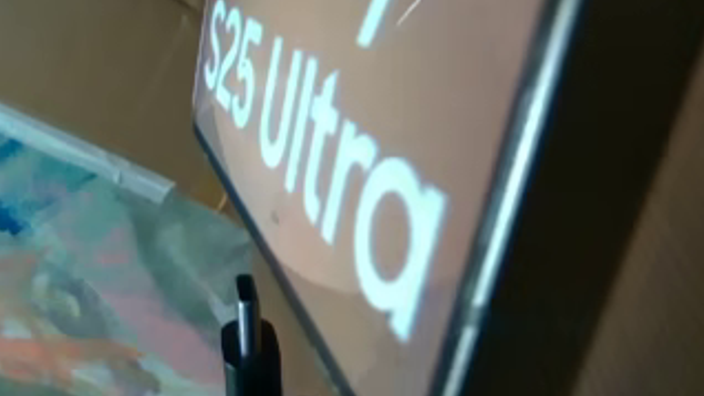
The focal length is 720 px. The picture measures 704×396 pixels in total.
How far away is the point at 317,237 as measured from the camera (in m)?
0.06

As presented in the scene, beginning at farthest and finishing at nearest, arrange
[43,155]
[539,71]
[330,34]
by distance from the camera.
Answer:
1. [43,155]
2. [330,34]
3. [539,71]

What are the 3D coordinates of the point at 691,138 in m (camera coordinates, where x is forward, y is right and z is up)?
(0.338, 0.145, 0.026)

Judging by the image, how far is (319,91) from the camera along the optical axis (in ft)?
0.19

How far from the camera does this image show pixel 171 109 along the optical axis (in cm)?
76.7

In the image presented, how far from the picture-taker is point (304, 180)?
6.1cm

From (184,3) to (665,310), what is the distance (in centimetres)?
54.4

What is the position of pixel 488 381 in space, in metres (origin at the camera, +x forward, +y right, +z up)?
(0.040, 0.007, -0.010)

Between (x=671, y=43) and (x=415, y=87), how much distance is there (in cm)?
1.5

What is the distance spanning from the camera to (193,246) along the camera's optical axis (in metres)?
0.89

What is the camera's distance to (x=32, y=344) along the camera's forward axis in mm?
974

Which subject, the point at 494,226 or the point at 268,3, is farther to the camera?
the point at 268,3

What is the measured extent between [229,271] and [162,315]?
125mm

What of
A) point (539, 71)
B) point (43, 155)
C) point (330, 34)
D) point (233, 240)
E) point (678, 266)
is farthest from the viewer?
point (233, 240)

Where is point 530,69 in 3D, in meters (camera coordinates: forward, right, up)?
(0.036, 0.008, 0.006)

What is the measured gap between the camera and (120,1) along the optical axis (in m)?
0.69

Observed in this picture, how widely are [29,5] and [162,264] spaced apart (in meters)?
0.36

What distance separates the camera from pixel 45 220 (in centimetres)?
84.9

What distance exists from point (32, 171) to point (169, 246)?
0.19m

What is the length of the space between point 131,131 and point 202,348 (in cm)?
36.3

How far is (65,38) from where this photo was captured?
0.71m

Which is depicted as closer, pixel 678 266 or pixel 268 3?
pixel 268 3

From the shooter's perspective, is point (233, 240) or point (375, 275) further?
point (233, 240)
